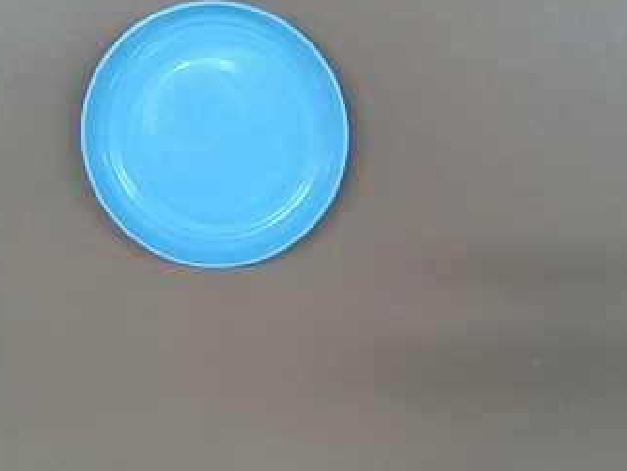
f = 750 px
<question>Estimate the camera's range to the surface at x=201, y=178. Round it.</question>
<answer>58 centimetres.</answer>
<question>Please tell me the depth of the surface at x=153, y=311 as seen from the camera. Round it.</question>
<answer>Roughly 60 centimetres.</answer>
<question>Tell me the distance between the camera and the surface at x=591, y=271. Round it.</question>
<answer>Around 61 centimetres.</answer>
